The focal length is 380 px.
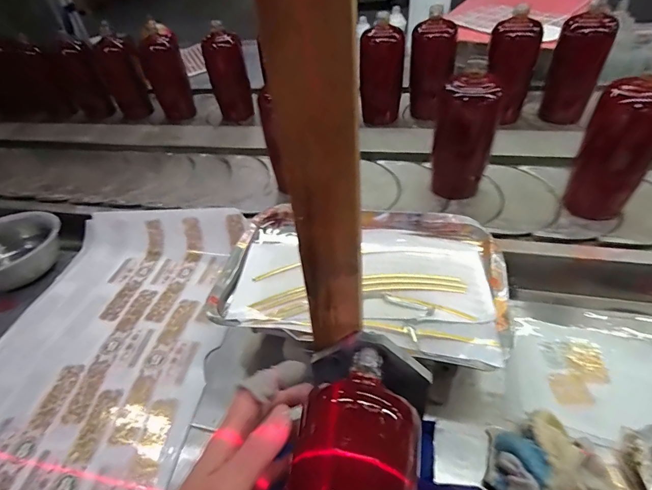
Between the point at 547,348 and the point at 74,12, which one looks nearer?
the point at 547,348

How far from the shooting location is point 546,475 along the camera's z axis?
0.29m

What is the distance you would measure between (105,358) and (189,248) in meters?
0.20

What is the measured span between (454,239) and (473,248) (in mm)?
25

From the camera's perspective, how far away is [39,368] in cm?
43.6

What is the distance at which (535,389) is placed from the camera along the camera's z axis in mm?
383

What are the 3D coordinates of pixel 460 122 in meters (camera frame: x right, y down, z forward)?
(0.181, -0.163, 0.523)

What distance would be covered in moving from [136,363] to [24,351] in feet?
0.51

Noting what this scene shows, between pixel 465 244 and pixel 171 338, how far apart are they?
372 mm

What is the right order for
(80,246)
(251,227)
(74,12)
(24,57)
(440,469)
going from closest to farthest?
(440,469) < (251,227) < (80,246) < (24,57) < (74,12)

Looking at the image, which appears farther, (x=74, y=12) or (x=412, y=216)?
(x=74, y=12)

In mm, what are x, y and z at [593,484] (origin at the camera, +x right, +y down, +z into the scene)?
(223, 200, 313)

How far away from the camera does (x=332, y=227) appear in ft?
0.76

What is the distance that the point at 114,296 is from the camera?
51.5cm

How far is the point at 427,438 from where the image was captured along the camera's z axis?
13.64 inches

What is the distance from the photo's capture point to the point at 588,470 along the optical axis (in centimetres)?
32.1

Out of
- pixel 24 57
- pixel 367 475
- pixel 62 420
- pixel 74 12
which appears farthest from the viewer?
pixel 74 12

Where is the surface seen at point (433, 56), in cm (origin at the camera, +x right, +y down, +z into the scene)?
(19.8, -34.7, 72.3)

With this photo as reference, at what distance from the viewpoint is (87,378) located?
0.42 meters

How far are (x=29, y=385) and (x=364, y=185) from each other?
51.6 cm

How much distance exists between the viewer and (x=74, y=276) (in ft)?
1.81

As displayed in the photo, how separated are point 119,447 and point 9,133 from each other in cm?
81.0

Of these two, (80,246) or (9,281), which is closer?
(9,281)
